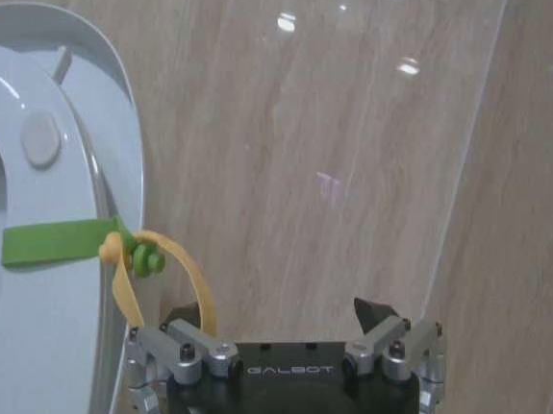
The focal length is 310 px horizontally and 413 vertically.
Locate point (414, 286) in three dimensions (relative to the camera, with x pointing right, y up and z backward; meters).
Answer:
(0.225, -0.098, -0.508)

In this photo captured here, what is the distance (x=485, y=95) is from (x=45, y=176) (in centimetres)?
57.3

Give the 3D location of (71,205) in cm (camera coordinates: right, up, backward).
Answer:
(-15.2, 0.1, -22.5)

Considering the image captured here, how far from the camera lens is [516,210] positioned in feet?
1.266

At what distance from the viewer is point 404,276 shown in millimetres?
509

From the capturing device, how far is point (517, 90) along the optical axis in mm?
413

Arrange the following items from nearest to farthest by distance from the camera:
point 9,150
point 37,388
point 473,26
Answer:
point 37,388, point 9,150, point 473,26

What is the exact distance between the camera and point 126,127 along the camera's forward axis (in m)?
0.274

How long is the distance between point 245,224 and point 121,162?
11.15 inches

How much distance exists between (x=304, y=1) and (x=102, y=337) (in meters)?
0.478

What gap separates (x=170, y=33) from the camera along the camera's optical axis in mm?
535

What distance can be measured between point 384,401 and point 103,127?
27.4 centimetres

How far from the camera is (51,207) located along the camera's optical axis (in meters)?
0.225

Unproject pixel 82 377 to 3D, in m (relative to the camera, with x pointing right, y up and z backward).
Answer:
(-0.134, -0.088, -0.207)

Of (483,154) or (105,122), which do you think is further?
(483,154)

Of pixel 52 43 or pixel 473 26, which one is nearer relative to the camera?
pixel 52 43

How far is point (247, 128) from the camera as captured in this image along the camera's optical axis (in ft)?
1.723

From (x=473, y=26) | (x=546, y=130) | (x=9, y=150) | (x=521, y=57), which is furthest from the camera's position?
(x=473, y=26)

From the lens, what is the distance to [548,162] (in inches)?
15.15

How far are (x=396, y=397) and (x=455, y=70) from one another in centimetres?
49.6

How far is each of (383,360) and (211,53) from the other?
490 millimetres

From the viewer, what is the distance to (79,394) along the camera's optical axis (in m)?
0.205

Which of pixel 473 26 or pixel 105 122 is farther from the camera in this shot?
pixel 473 26
